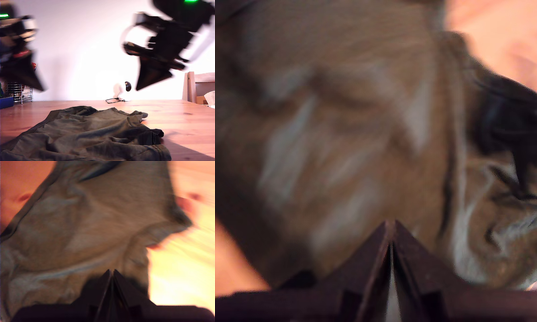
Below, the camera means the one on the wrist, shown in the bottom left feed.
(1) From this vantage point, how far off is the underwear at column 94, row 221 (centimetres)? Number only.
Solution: 27.5
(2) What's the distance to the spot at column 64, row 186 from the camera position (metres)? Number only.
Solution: 0.322
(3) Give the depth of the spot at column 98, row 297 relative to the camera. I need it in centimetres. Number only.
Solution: 8.5
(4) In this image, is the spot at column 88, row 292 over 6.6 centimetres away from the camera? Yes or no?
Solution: Yes
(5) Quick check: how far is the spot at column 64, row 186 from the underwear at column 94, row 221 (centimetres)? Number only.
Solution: 11.4
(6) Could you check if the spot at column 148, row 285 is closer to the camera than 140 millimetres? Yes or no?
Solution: No
